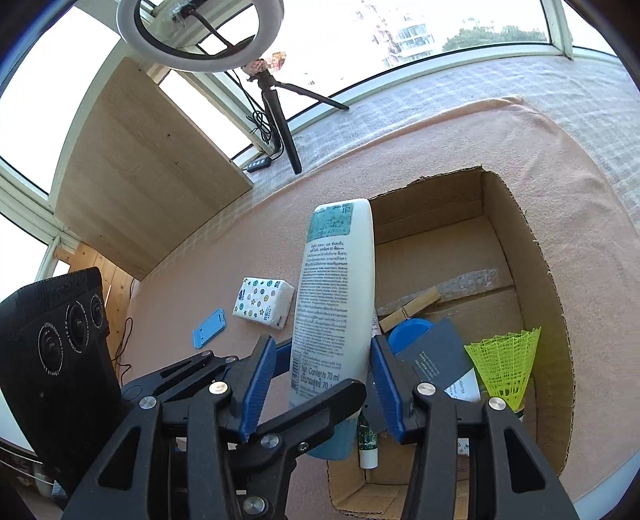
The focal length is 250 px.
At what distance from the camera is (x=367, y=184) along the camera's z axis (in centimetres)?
30.3

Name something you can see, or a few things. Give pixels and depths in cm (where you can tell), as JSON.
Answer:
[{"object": "blue lid", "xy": [407, 329], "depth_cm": 19.2}, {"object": "dark card", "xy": [433, 355], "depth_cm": 16.7}, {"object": "wooden panel", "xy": [140, 168], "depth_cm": 37.6}, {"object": "yellow shuttlecock", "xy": [506, 364], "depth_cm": 12.0}, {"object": "ring light", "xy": [199, 31]}, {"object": "box", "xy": [536, 248]}]

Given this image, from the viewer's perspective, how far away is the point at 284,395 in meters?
0.25

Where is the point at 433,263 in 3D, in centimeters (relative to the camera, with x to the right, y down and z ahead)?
(10.5, -1.4, 21.5)

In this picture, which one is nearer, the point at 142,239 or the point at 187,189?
the point at 187,189

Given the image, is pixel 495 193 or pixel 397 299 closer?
pixel 495 193

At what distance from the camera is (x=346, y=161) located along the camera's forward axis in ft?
1.12

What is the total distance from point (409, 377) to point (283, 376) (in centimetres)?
20.6

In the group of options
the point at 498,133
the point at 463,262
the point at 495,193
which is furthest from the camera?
the point at 498,133

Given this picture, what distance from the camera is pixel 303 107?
17.89 inches

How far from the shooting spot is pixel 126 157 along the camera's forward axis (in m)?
0.35

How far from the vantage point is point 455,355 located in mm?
159

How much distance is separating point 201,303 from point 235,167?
0.868ft

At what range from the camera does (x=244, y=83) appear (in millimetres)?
374

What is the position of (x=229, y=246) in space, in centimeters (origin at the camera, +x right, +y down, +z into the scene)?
(-16.3, -5.5, 41.6)

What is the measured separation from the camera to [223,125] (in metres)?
0.46

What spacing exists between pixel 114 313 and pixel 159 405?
0.84 meters

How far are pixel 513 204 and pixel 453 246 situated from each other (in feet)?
0.26
